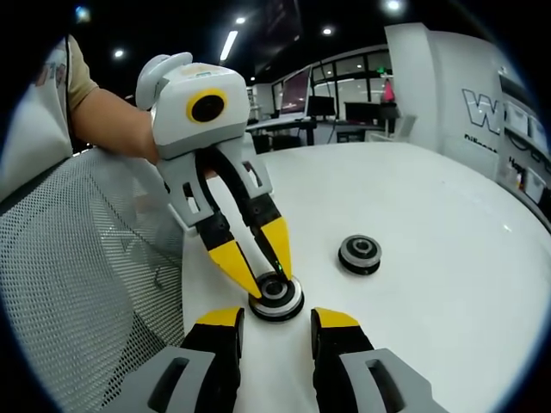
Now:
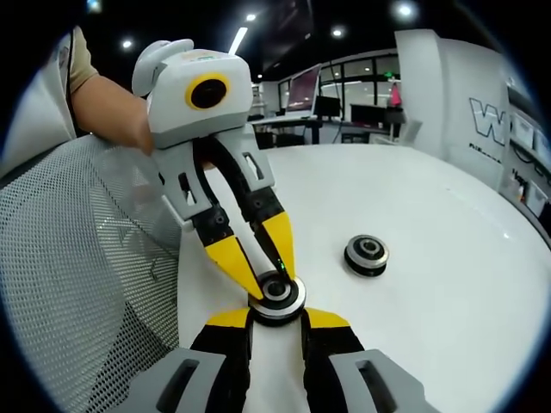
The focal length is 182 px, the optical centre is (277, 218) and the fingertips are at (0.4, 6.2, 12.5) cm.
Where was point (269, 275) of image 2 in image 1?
[268, 276]
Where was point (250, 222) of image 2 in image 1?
[251, 226]
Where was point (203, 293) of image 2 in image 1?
[208, 296]
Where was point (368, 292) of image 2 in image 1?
[363, 290]
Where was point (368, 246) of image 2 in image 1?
[361, 246]
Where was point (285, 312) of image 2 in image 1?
[282, 310]
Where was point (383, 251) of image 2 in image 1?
[376, 250]
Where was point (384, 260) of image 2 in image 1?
[377, 258]
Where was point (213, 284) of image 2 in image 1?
[217, 286]
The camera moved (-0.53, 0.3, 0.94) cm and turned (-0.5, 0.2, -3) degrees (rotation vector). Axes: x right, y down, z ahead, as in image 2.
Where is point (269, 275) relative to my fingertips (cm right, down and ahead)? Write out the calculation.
Same point in image 1: (268, 276)
Lens distortion: small
Corrected for the turn = (268, 276) rotated by (0.5, -0.2, 3) degrees = (264, 274)
Disparity in x = 264 - 269 = -5 px, too small to triangulate
Depth by eye ≈ 13.2 cm
Right of the camera ≈ -0.6 cm
Down from the camera ≈ 4.3 cm
Offset = (right, down, depth) - fingertips = (-0.6, 4.3, 13.2) - (0.4, 6.2, 12.5) = (-1.0, -1.9, 0.7) cm
Is that point where the fingertips would close? no
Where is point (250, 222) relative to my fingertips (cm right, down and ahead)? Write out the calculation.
Same point in image 1: (251, 226)
Lens distortion: small
Corrected for the turn = (251, 226) rotated by (0.5, -0.2, 3) degrees = (250, 223)
Disparity in y = 223 - 222 = 1 px, too small to triangulate
Depth by eye ≈ 13.4 cm
Right of the camera = (x - centre x) × depth / focal length = (250 - 277) × 13.4 / 182 = -2.0 cm
Down from the camera = (y - centre y) × depth / focal length = (222 - 218) × 13.4 / 182 = 0.3 cm
Offset = (right, down, depth) - fingertips = (-2.0, 0.3, 13.4) - (0.4, 6.2, 12.5) = (-2.4, -5.9, 0.9) cm
Is that point where the fingertips would close? no
